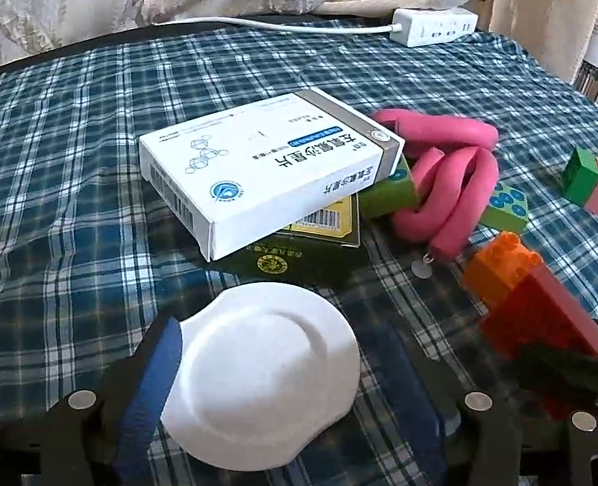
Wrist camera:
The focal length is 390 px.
**Where along the depth axis is the yellow label at <324, 218>, counting from the camera?**
Approx. 157 mm

**If I'm looking through this camera, how far away is the white round plastic lid at <261, 374>?**
Approx. 108 mm

**Estimate how far from the lens the spot at <254, 480> is.**
Approx. 113 mm

**For this image, is the spot at <89, 32> less than 900 mm away from the camera?**
Yes

**How far is the spot at <205, 281> from me, looking through this camera?**
Approx. 169 mm

**Tell me the distance between the white round plastic lid at <261, 374> and the yellow label at <324, 218>.**
Approx. 72 mm

**Tell me the distance from the viewpoint to the spot at <0, 381>.**
Approx. 118 mm

**Determine whether the spot at <338, 66> is located at a distance greater than 600 mm from the camera.**
No

